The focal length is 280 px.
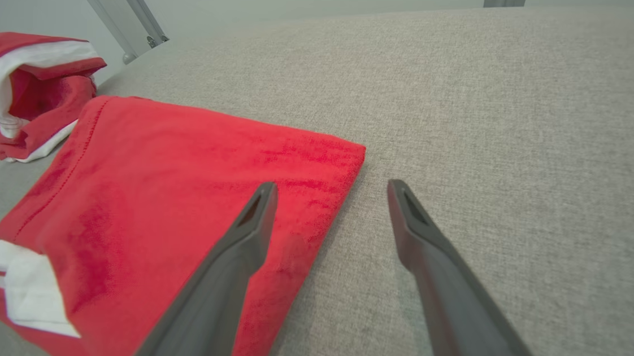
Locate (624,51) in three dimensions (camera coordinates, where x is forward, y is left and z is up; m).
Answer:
(0.182, -0.223, 0.092)

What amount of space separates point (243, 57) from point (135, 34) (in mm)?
817

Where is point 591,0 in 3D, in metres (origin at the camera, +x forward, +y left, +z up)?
(0.446, -0.487, 0.315)

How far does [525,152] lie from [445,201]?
54 mm

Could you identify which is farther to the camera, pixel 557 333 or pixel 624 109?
pixel 624 109

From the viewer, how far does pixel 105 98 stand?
0.216 meters

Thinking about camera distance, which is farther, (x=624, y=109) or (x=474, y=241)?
(x=624, y=109)

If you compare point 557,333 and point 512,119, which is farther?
point 512,119

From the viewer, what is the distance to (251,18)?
75.3cm

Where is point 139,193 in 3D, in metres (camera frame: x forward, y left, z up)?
(0.173, 0.110, -0.010)

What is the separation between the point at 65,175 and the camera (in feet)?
0.655

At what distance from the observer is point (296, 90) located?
24.2 cm

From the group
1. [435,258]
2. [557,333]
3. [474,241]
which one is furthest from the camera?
[474,241]

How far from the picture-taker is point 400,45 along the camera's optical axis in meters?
0.252

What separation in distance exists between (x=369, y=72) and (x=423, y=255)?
193 mm

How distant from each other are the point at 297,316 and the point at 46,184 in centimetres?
20.6

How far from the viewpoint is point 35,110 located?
0.319m

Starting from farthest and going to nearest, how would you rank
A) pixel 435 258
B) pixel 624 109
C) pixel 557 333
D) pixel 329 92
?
1. pixel 329 92
2. pixel 624 109
3. pixel 557 333
4. pixel 435 258

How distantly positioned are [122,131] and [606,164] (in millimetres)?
298

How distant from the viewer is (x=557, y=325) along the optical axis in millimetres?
103

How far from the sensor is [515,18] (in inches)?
9.75

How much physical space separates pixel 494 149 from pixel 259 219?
14.0 cm

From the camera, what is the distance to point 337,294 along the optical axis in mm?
132
